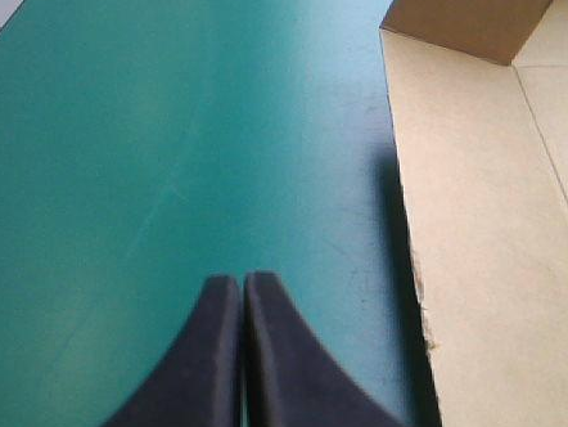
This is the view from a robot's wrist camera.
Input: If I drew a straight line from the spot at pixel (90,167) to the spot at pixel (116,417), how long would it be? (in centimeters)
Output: approx 36.2 cm
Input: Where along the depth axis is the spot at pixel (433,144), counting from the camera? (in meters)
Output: Roughly 0.323 m from the viewpoint.
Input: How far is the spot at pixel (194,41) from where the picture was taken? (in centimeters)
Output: Roughly 52.4 cm.
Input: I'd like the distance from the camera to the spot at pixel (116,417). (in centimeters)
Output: Looks like 7.4 cm.
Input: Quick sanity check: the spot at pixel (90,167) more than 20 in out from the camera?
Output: No.
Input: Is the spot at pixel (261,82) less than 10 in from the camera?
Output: No.
